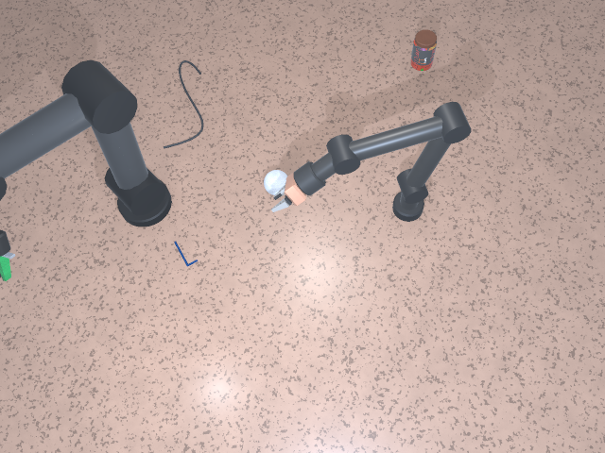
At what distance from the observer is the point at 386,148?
1302 millimetres

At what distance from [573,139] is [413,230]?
0.52m

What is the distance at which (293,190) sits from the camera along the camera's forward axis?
1341 mm

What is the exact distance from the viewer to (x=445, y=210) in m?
1.59

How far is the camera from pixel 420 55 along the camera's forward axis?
1.73m

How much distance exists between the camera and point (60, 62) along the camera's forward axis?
1875 mm

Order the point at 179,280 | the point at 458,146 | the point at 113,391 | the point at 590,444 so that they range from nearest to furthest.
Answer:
1. the point at 590,444
2. the point at 113,391
3. the point at 179,280
4. the point at 458,146

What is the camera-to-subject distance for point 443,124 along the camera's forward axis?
1.27 m

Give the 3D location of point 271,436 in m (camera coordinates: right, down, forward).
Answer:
(-0.067, 0.460, 1.360)

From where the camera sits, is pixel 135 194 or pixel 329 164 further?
pixel 135 194

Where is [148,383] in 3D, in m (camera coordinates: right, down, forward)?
(-0.352, 0.361, 1.426)

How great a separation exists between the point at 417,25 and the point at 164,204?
93.4 cm

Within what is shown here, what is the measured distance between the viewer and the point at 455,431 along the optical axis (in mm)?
1346

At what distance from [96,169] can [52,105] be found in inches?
18.41

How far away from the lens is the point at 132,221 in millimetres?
1582

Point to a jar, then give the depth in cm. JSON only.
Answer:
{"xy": [423, 50], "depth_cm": 171.3}

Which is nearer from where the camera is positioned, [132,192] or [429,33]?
[132,192]

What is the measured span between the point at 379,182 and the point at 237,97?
487mm

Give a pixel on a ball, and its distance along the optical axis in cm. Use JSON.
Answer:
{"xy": [274, 181], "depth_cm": 157.7}
